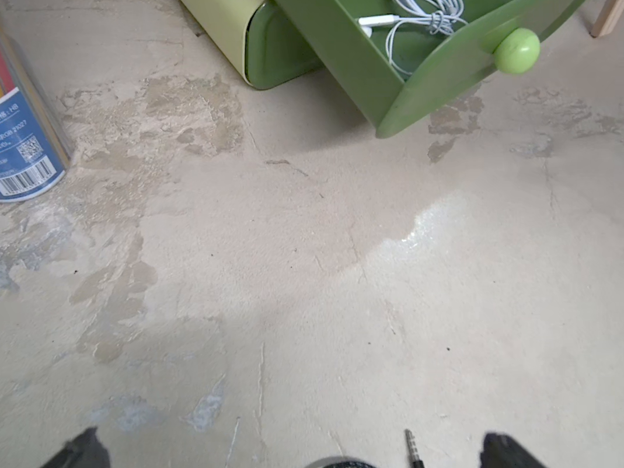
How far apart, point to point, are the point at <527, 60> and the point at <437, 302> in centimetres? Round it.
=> 14 centimetres.
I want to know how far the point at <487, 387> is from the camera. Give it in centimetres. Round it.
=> 24 centimetres.
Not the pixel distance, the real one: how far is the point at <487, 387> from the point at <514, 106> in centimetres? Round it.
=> 24 centimetres.
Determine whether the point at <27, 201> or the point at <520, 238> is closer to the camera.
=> The point at <27, 201>.
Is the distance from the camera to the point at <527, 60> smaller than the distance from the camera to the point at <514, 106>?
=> Yep.
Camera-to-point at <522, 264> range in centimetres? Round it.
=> 28 centimetres.
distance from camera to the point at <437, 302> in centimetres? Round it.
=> 26 centimetres.
